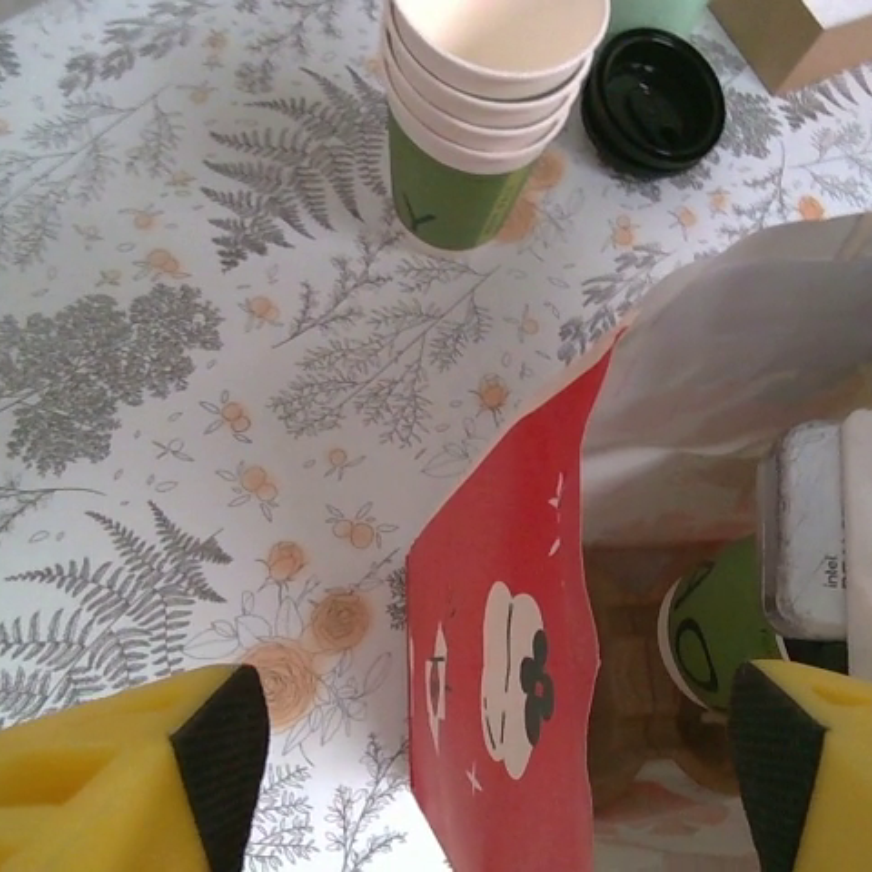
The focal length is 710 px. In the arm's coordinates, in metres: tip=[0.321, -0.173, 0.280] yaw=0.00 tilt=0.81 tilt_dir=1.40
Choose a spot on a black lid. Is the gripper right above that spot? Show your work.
Black lid: at (653, 99)
Going straight down, the gripper lands at: (401, 690)
Error right in the picture ≈ 0.147 m
Error up in the picture ≈ 0.353 m
Picture right, in the arm's axes = (cos(yaw), sin(yaw)) = (cos(0.00), sin(0.00)) = (1.000, 0.000)
Picture up, in the arm's axes = (-sin(yaw), cos(yaw)) = (0.000, 1.000)
Move = error right × picture right + error up × picture up = 0.147 × (1.000, 0.000) + 0.353 × (0.000, 1.000) = (0.147, 0.353) m
Target = tip + move = (0.321, -0.173) + (0.147, 0.353) = (0.468, 0.180) m
Length of the move = √(0.147² + 0.353²) = 0.382 m
Lined up (within 0.02 m)? 0.382 ≥ 0.02, so no
